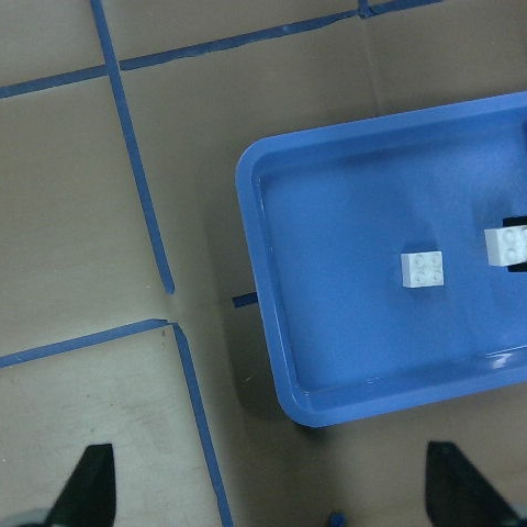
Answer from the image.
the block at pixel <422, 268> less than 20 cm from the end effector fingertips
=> no
